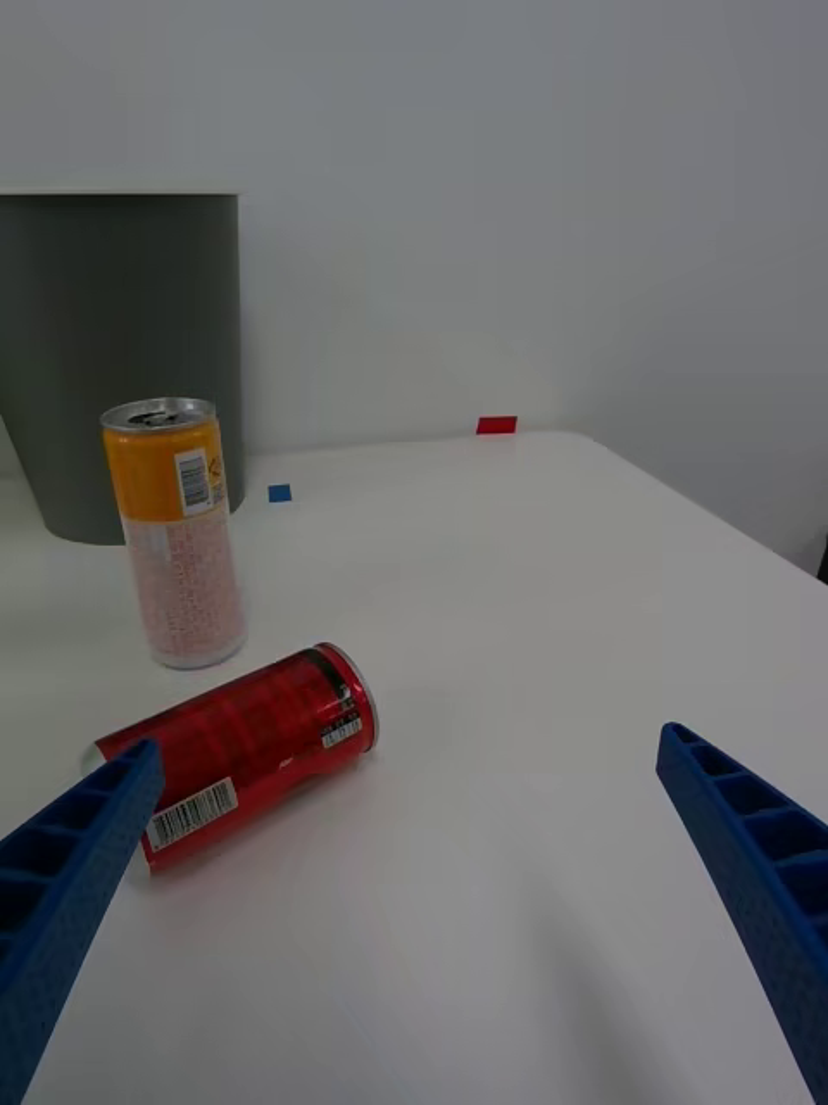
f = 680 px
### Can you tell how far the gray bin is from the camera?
About 43.1cm.

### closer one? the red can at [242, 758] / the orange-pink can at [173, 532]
Should be the red can.

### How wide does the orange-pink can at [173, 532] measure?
Somewhere near 4.9cm.

